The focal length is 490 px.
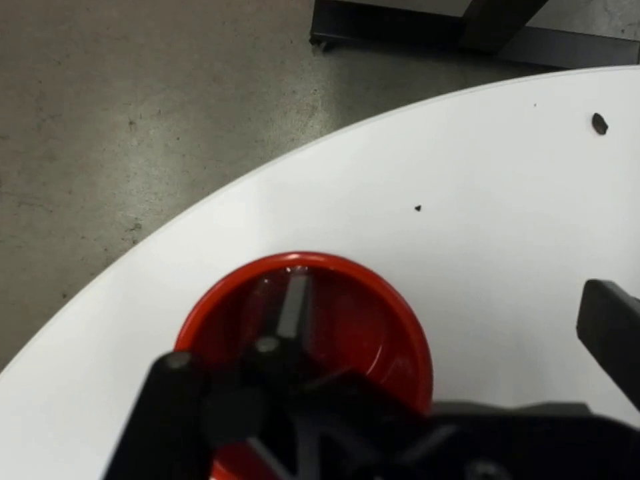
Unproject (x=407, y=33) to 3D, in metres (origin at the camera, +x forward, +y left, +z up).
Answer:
(0.913, -0.166, 0.390)

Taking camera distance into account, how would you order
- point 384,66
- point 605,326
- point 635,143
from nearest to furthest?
point 605,326
point 635,143
point 384,66

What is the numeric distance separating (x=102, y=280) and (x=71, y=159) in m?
0.890

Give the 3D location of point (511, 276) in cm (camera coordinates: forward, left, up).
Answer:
(24.9, -10.0, -1.9)

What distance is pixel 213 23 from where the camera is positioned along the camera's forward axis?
3.315ft

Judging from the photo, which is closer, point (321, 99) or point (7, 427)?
point (7, 427)

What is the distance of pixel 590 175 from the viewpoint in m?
0.245

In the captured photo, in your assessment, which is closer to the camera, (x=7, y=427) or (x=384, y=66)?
(x=7, y=427)

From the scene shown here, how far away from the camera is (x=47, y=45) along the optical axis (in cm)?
103.5

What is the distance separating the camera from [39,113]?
3.424 ft

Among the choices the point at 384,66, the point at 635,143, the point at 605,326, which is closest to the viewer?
the point at 605,326

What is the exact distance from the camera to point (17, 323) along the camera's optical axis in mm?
1068

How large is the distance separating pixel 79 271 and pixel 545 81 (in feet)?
3.366

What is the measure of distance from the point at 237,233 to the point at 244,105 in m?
0.810

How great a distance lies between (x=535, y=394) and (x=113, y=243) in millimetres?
965

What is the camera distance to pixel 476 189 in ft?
0.818

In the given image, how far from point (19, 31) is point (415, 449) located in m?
1.232

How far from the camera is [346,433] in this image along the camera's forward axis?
8.5 centimetres

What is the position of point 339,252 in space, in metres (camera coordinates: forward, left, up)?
(0.255, -0.010, -0.006)

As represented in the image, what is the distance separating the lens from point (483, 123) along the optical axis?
0.814ft

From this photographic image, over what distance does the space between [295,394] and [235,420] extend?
0.072 ft

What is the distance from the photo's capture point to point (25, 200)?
105.5 cm

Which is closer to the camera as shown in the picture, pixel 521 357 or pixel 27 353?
pixel 521 357
